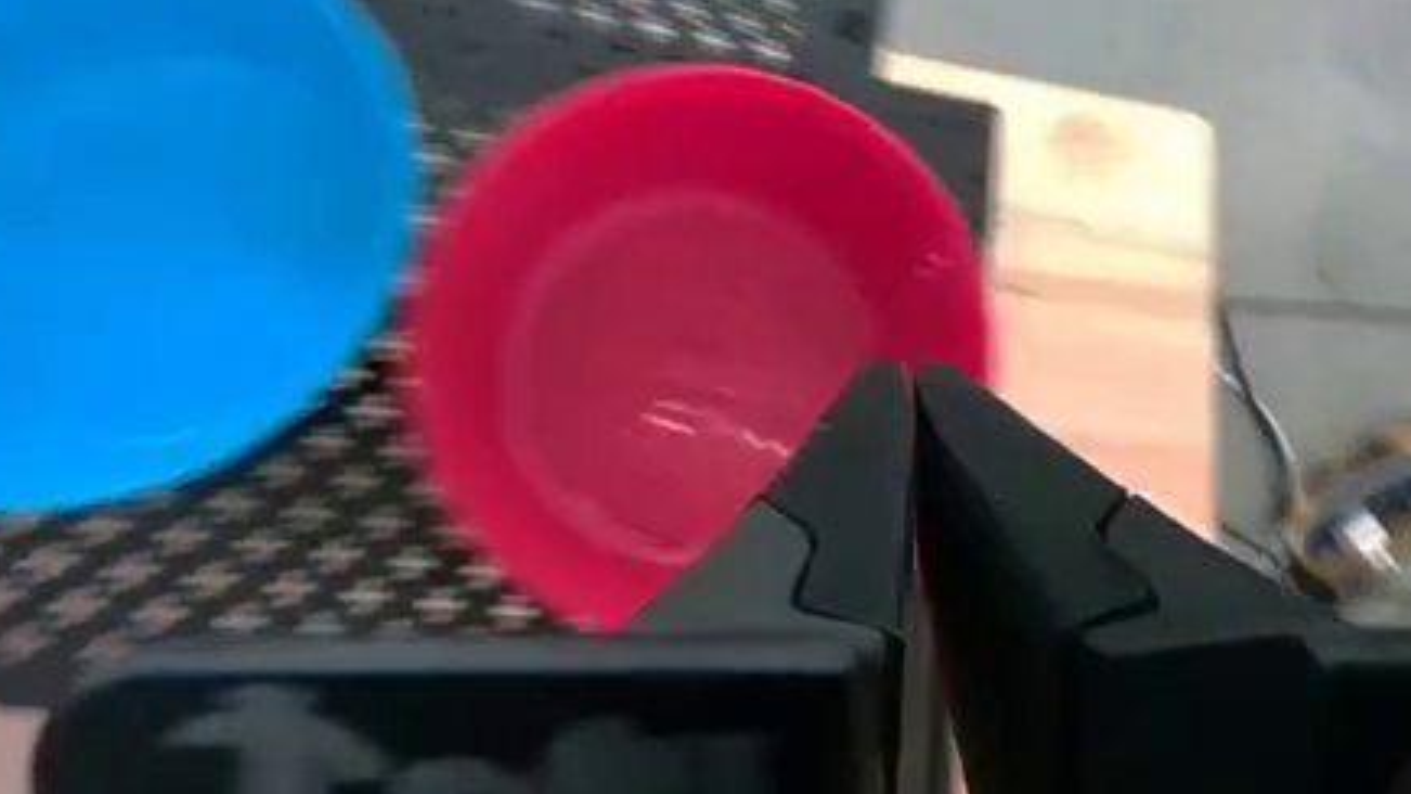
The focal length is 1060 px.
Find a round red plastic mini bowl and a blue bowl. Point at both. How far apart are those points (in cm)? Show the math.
Round red plastic mini bowl: at (697, 245), depth ≈ 25.2 cm
Blue bowl: at (112, 183), depth ≈ 22.4 cm
Difference across the image ≈ 12.3 cm
Depth difference = 25.2 - 22.4 = 2.8 cm
Straight-line distance = √(difference across the image² + depth difference²) = √(12.3² + 2.8²) = 12.6 cm
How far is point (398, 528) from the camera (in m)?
0.236
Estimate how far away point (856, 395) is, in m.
0.096
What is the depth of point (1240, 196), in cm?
148.6
